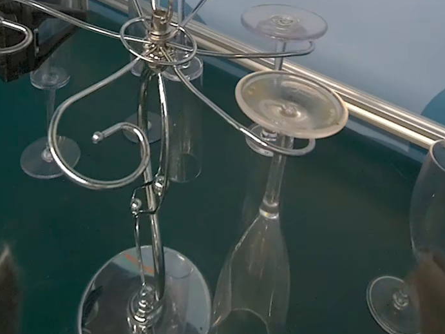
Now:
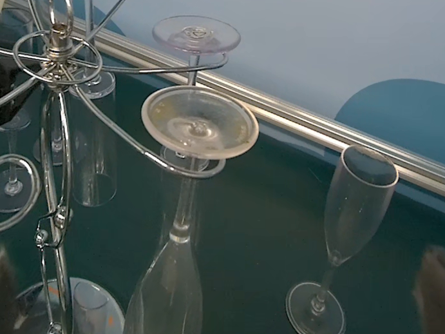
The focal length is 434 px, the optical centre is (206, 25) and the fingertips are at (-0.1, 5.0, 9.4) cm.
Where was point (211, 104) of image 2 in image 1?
[300, 88]
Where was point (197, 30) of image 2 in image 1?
[284, 18]
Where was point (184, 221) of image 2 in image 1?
[273, 199]
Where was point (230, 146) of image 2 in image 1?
[320, 127]
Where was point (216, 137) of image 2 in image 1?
[306, 118]
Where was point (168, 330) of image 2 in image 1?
[257, 301]
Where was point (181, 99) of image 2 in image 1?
[270, 83]
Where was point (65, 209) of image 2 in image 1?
[162, 179]
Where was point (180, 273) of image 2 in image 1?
[270, 248]
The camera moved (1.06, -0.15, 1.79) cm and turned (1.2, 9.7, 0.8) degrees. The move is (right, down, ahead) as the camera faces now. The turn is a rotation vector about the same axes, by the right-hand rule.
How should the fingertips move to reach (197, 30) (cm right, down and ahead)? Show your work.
Same point in image 1: (284, 18)
Lens distortion: small
Corrected for the turn = (284, 18) rotated by (-1.2, -9.7, -0.8) degrees = (210, 27)
Shift in x = 210 - 197 = 13 px
Pixels from centre = 210 - 206 = 4 px
Depth = (focal length * move right - pixels from centre * move ahead) / shift = (434 * 1.06 - 4 * 1.79) / 13 = (460.04 - 7.16) / 13 = 452.88 / 13 = 34.8 cm
Right of the camera = (x - centre x) * depth / focal length = (197 - 206) * 34.8 / 434 = -0.7 cm
Down from the camera = (y - centre y) * depth / focal length = (30 - 25) * 34.8 / 434 = 0.4 cm
Offset = (right, down, depth) - fingertips = (-0.7, 0.4, 34.8) - (-0.1, 5.0, 9.4) = (-0.6, -4.6, 25.4) cm
If I closed now, would that point be between the fingertips? no
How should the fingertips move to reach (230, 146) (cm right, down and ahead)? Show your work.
Same point in image 1: (320, 127)
Lens distortion: small
Corrected for the turn = (320, 127) rotated by (-1.2, -9.7, -0.8) degrees = (246, 132)
Shift in x = 246 - 230 = 16 px
Pixels from centre = 246 - 206 = 40 px
Depth = (focal length * move right - pixels from centre * move ahead) / shift = (434 * 1.06 - 40 * 1.79) / 16 = (460.04 - 71.6) / 16 = 388.44 / 16 = 24.3 cm
Right of the camera ~ 1.3 cm
Down from the camera ~ 6.3 cm
Offset = (right, down, depth) - fingertips = (1.3, 6.3, 24.3) - (-0.1, 5.0, 9.4) = (1.4, 1.3, 14.9) cm
If I closed now, would that point be between the fingertips? no
